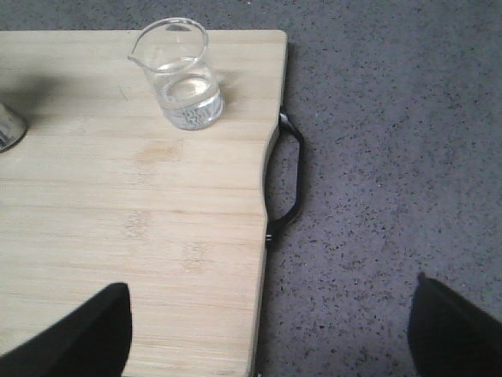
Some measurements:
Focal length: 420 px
From the wrist camera view, how far is the black handle at [275, 226] from the fingertips? approx. 6.1 in
